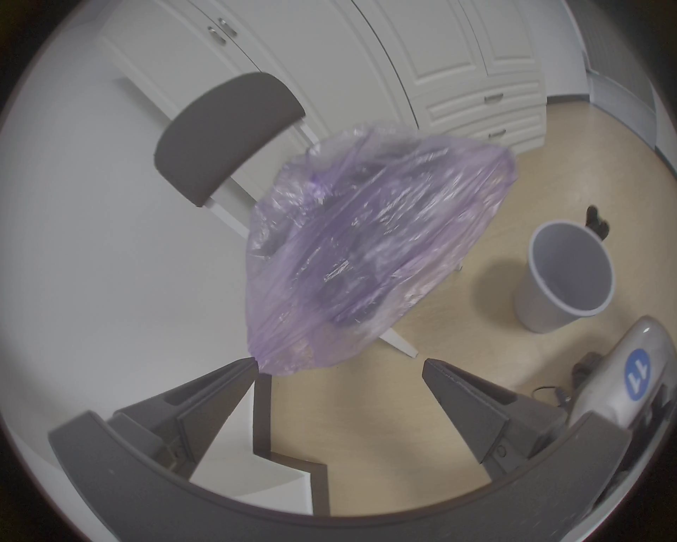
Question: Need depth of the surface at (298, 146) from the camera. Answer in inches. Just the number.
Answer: 25.2

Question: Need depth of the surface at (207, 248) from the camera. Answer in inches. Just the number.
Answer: 28.6

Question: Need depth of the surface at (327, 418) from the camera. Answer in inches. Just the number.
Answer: 21.0

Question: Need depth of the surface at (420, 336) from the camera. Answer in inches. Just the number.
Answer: 21.0

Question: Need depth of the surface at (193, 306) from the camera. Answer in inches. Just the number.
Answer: 22.9

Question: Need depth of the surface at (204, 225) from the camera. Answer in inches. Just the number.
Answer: 29.2

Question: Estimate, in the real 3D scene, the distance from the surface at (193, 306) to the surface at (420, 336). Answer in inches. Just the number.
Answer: 32.4

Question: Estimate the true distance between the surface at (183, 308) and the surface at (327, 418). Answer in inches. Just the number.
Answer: 25.8

